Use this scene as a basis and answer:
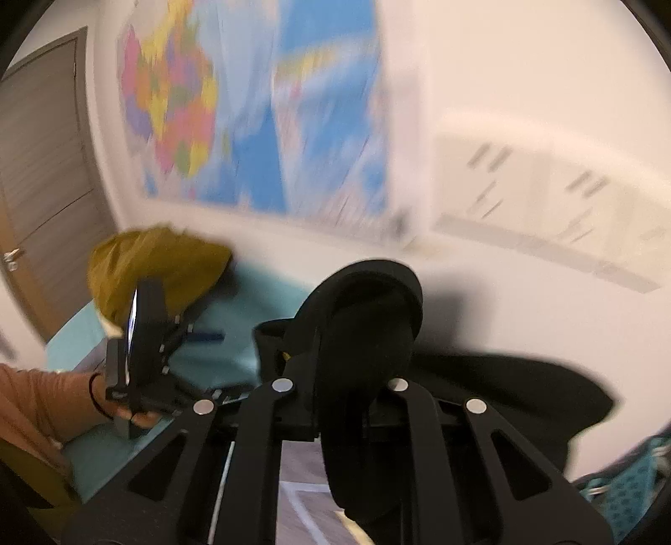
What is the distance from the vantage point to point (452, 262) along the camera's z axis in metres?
0.245

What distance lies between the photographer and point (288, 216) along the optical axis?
0.338 meters

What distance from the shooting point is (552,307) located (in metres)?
0.196

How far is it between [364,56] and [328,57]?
0.039 m

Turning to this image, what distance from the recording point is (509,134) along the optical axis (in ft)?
0.486

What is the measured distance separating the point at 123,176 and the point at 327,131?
98.9 centimetres

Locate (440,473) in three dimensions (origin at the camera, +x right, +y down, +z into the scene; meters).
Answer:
(0.025, 0.047, 0.044)

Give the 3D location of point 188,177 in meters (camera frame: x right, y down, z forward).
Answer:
(-0.296, -0.193, 0.434)

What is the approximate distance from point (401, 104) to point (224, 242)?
0.404 meters

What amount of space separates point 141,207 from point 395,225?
2.959 feet

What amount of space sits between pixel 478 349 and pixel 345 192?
0.244 m

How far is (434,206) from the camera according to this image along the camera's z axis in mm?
227

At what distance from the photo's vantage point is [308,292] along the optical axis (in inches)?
14.80

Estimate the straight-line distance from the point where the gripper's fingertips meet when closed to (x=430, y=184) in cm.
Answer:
16.9

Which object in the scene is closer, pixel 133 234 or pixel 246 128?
pixel 246 128

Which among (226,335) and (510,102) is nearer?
(510,102)

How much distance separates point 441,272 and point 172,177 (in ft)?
1.869

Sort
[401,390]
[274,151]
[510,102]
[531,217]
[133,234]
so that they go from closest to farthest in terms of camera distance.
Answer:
[401,390], [510,102], [531,217], [274,151], [133,234]

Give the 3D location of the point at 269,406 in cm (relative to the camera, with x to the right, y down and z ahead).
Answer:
(-2.1, 4.0, 7.0)

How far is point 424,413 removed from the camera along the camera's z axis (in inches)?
2.61

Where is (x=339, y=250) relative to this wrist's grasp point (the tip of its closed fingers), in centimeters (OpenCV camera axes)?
(0.2, -6.5, 19.2)

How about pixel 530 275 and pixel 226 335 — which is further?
pixel 226 335

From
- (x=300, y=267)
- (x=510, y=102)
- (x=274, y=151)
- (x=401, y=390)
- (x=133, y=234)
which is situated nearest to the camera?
(x=401, y=390)

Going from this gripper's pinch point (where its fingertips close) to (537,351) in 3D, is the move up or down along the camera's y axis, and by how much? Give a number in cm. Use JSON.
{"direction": "down", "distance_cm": 5.4}

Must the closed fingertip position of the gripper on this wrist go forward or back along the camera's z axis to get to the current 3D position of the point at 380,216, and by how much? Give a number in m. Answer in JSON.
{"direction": "forward", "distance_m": 0.136}

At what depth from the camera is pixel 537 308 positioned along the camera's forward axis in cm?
20.8

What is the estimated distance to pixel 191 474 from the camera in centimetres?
4.1
